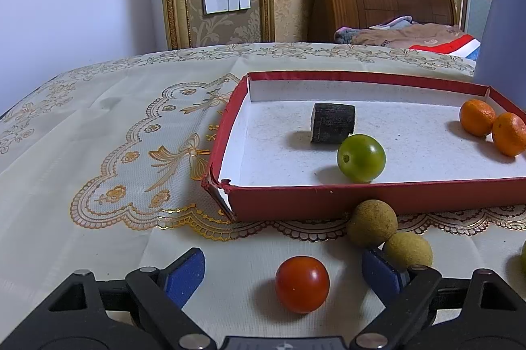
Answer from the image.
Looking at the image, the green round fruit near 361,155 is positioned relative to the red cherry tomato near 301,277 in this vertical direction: up.
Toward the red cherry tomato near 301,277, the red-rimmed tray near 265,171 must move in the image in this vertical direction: down.
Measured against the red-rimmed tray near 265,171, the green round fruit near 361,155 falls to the right in the image.
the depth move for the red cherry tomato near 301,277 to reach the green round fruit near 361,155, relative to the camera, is farther
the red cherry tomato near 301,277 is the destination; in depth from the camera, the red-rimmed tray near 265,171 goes closer
